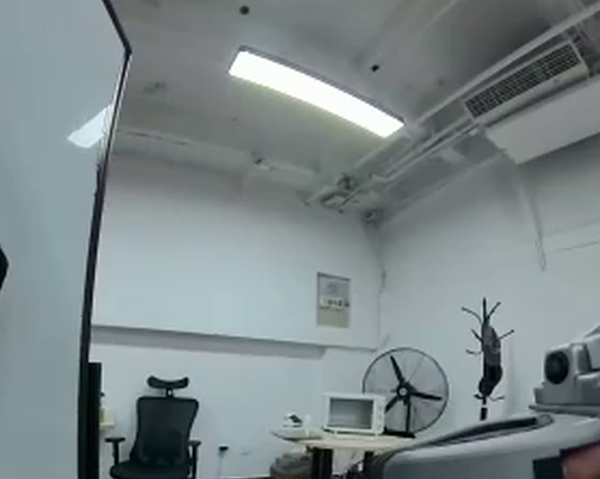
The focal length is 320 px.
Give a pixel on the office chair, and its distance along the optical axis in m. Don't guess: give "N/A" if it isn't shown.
(154,439), 1.9 meters
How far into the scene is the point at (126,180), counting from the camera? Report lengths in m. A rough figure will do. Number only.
2.8
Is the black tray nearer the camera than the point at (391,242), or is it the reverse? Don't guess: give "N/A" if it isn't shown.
N/A
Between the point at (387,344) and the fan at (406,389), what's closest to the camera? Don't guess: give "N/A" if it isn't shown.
fan at (406,389)
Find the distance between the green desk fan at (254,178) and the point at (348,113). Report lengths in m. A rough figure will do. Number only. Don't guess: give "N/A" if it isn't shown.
N/A
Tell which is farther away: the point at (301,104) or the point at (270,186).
point at (270,186)
